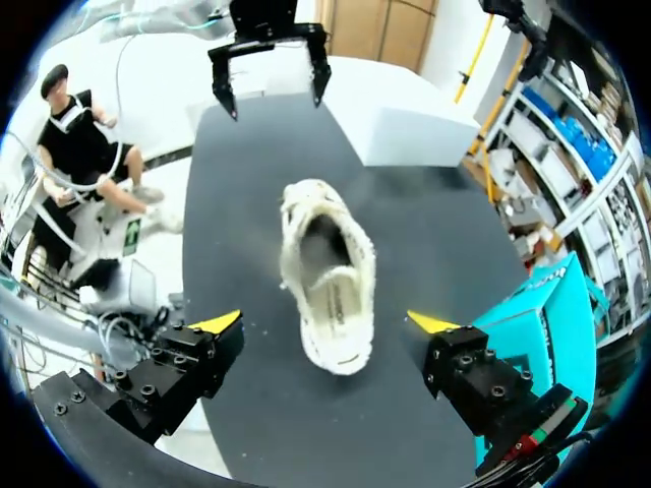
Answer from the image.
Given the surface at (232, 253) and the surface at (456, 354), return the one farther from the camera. the surface at (232, 253)
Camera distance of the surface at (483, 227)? 39.0 centimeters
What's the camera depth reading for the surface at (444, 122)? 34.6 centimeters
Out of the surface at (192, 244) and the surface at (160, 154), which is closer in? the surface at (192, 244)
